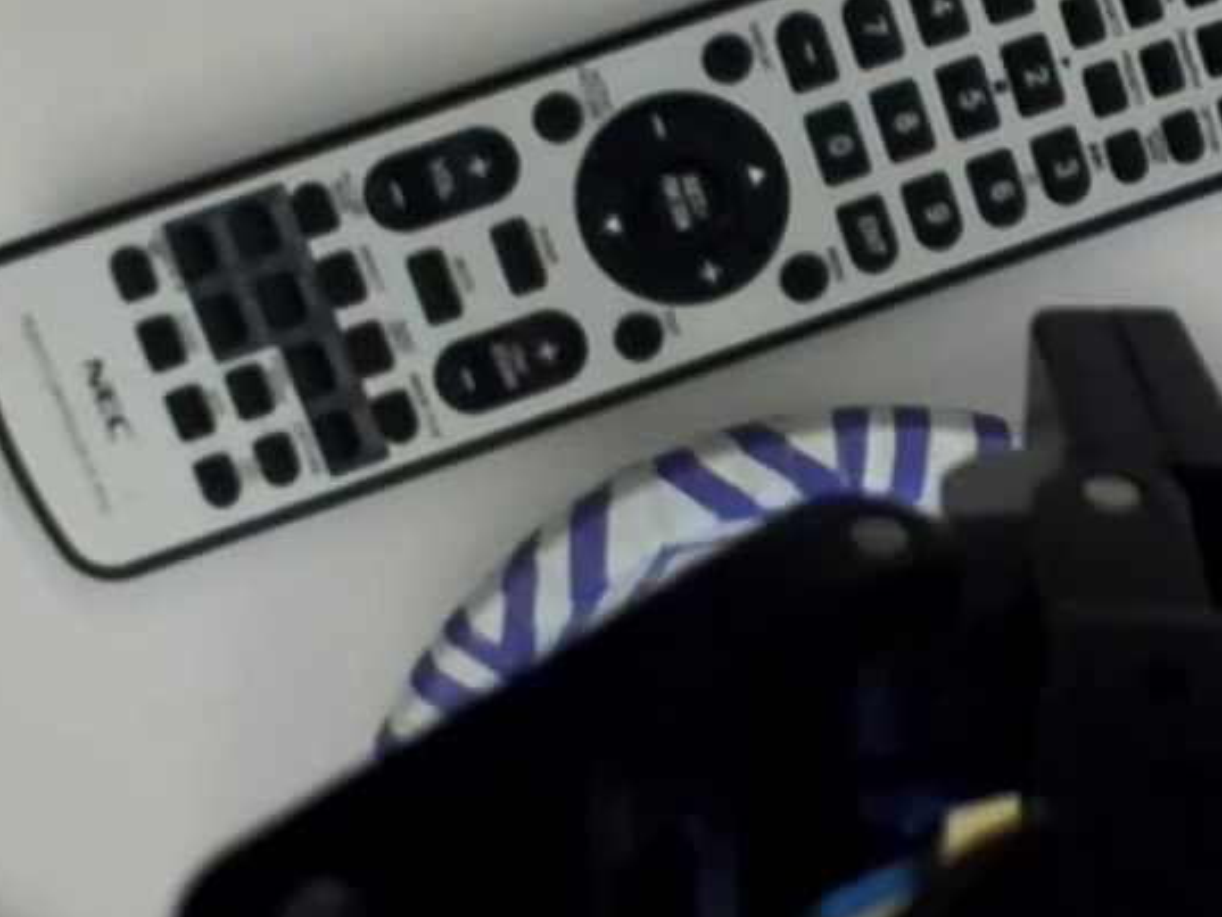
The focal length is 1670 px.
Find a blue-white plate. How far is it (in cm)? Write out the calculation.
Position in the image: (570, 576)
Opposite edges: (431, 641), (966, 410)
Apparent size = sqrt((966 - 431)**2 + (641 - 410)**2) = 583 px
Real size ~ 8.0 cm
Depth = focal length * real size / apparent size = 1670 * 8.0 / 583 = 22.9 cm
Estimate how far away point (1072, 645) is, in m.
0.102
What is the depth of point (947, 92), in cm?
23.8
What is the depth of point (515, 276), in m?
0.236
